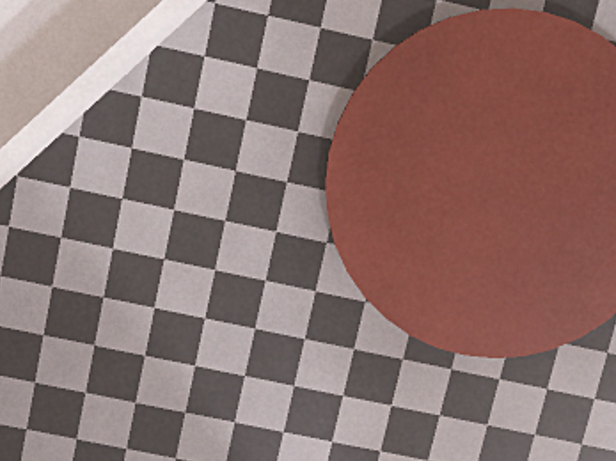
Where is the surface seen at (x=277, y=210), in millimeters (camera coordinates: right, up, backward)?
(-8, 6, -272)

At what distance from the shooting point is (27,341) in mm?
282

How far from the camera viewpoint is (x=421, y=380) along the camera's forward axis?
0.282m

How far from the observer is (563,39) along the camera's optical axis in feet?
0.842

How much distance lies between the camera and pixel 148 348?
282 mm

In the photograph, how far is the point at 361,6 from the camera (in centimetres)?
26.0

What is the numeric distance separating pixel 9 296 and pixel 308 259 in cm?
8.5

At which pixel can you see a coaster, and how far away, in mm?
(501,183), 265 mm

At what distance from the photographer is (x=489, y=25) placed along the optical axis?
0.841 feet

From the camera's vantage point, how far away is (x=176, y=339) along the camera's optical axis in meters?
0.281

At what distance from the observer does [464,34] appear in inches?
10.12

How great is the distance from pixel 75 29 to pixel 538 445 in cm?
17.8

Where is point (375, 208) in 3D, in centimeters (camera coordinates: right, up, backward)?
(1.9, 0.6, -26.8)
